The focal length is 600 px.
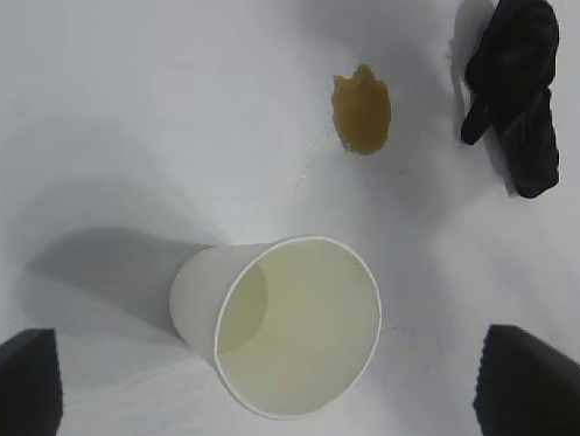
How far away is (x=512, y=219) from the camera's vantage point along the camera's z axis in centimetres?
38.0

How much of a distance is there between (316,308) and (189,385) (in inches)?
2.75

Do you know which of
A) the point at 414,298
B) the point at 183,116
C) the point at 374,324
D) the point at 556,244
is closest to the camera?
the point at 374,324

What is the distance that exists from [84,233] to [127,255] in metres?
0.021

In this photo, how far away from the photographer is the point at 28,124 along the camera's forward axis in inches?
9.45

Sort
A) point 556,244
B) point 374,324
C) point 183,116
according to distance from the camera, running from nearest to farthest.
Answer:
point 374,324, point 183,116, point 556,244

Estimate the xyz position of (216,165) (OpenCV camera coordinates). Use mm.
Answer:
(-35, -25, 283)

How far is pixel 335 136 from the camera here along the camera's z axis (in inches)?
12.45

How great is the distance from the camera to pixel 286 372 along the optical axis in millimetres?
253

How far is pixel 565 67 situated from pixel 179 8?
0.864 ft

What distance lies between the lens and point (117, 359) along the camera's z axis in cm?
25.9

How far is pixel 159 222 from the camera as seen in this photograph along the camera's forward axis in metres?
0.269

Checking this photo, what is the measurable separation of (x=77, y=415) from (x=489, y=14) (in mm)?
315

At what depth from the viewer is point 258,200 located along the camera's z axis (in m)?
0.295

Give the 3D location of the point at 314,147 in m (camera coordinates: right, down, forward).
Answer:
(0.012, -0.036, 0.310)

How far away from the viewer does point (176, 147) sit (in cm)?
27.3

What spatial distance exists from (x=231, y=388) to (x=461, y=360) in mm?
205

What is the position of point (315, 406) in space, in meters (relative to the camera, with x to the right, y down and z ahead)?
(0.009, 0.070, 0.224)

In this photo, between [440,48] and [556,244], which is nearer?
[440,48]

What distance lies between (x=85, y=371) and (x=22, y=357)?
0.518 ft

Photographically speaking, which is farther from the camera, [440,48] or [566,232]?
[566,232]

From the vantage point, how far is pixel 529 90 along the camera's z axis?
335 millimetres

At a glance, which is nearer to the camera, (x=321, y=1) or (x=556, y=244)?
(x=321, y=1)
